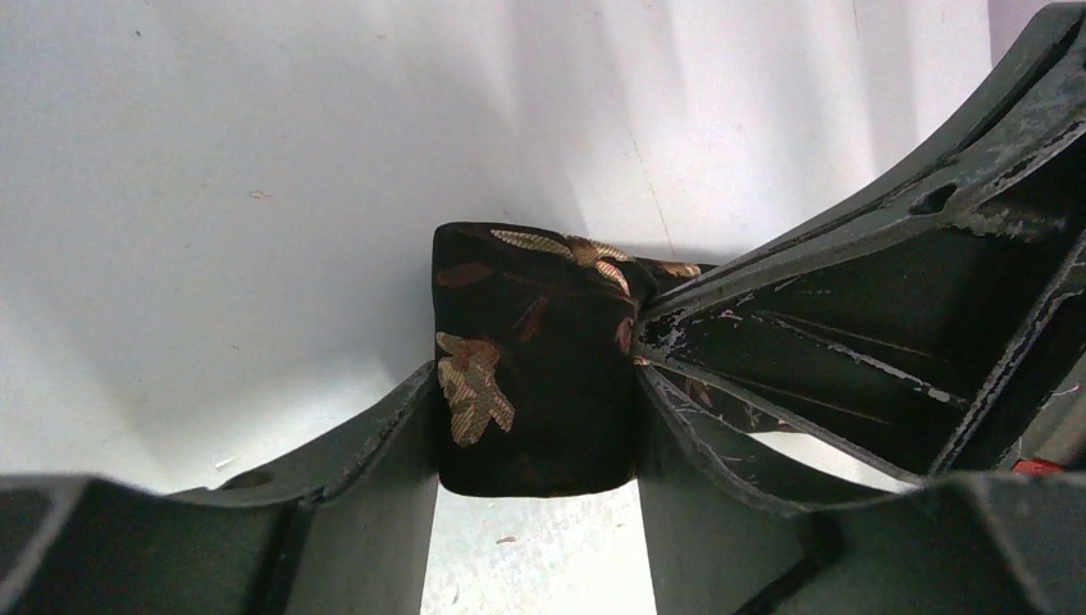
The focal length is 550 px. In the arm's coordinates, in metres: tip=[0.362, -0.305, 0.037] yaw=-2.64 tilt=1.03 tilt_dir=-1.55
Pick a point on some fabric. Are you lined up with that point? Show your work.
Fabric: pixel (541, 291)
Where the gripper would land if lowered vertically: (537, 374)
Gap right in the picture ≈ -0.019 m
Gap up in the picture ≈ 0.022 m
Picture right, in the arm's axes = (cos(yaw), sin(yaw)) = (cos(-2.64), sin(-2.64)) = (-0.877, -0.481)
Picture up, in the arm's axes = (-sin(yaw), cos(yaw)) = (0.481, -0.877)
Move = gap right * picture right + gap up * picture up = -0.019 * (-0.877, -0.481) + 0.022 * (0.481, -0.877) = (0.027, -0.010) m
New position = tip + move = (0.362, -0.305) + (0.027, -0.010) = (0.389, -0.315) m
Length of the move = sqrt(0.027^2 + (-0.010)^2) = 0.029 m
Lined up (within 0.02 m)? 0.029 >= 0.02, so no
